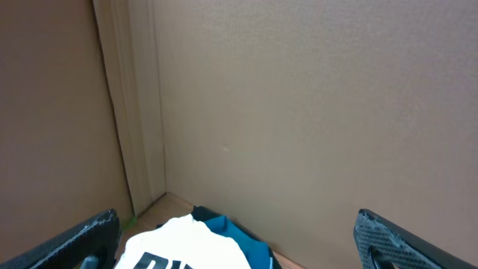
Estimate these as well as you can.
Am I, at my fingertips, closer than 60 cm to the white fabric near (183, 241)? Yes.
